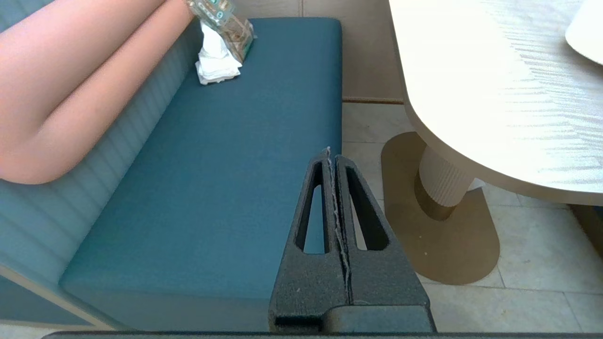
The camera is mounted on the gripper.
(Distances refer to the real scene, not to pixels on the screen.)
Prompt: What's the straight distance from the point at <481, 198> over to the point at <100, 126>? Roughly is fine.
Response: Looks like 51 in.

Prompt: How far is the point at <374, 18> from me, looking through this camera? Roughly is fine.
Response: The point at <374, 18> sits about 54 in away.

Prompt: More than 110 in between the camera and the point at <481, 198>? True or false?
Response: False

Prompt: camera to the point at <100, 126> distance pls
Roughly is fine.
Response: 24 in, roughly.

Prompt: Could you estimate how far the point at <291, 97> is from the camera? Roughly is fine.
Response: Maybe 37 in.

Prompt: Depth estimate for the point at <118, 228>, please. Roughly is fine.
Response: Around 26 in.

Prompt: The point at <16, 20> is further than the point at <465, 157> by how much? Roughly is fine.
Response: 9 in more distance.

